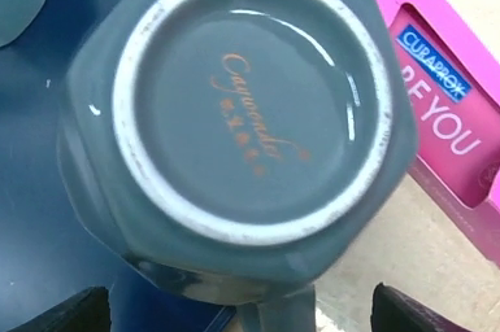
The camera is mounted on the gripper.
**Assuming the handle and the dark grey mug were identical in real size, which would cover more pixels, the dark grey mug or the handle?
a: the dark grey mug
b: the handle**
a

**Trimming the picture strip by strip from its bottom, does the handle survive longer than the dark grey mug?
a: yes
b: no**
b

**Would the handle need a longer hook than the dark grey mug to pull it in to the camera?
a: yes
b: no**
a

